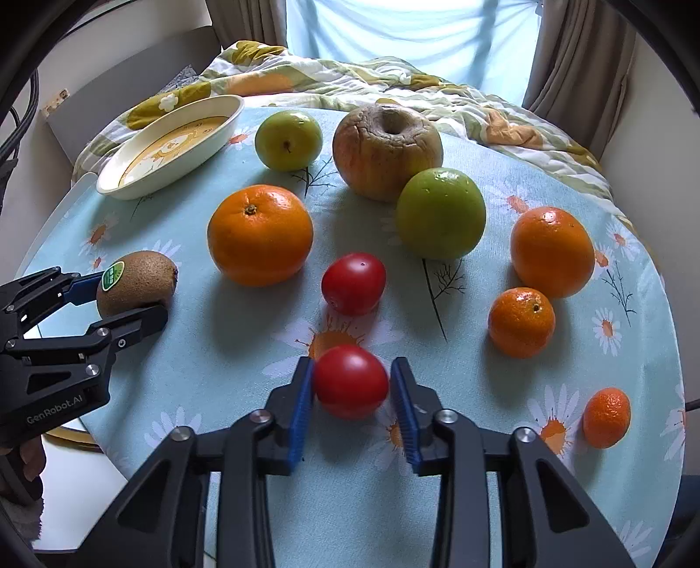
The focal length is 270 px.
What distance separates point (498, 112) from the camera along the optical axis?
57.6 cm

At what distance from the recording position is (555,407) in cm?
11.2

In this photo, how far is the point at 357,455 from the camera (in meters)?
0.108

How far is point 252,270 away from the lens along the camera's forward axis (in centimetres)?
12.3

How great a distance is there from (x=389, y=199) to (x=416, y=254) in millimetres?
41

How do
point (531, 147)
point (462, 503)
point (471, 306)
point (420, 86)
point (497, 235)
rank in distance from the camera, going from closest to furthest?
point (462, 503) < point (471, 306) < point (497, 235) < point (531, 147) < point (420, 86)

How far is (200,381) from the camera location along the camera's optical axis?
124 mm

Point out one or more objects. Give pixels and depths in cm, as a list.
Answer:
- wrinkled apple [385, 151]: 13.3 cm

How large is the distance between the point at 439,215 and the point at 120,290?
18.3 centimetres

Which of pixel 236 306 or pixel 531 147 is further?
pixel 531 147

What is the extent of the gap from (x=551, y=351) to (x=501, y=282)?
0.181 feet

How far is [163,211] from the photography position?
0.191 metres

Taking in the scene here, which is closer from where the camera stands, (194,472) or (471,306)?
(194,472)

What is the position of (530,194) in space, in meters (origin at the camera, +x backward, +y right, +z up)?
(-0.195, 0.167, 0.097)

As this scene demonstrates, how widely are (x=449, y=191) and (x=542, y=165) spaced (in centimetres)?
71.4

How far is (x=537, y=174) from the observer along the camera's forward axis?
21.3 centimetres

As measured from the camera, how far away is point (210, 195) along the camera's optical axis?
19.5cm

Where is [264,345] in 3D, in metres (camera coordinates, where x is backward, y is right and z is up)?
(-0.134, -0.045, -0.025)
